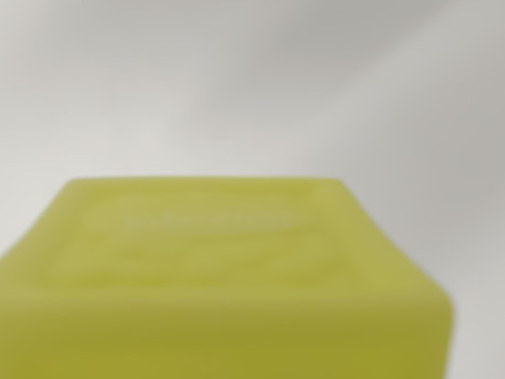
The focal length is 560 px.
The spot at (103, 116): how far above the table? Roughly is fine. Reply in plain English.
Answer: Its height is 0.00 meters.
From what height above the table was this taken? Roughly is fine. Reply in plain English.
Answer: The camera is at 0.28 meters.
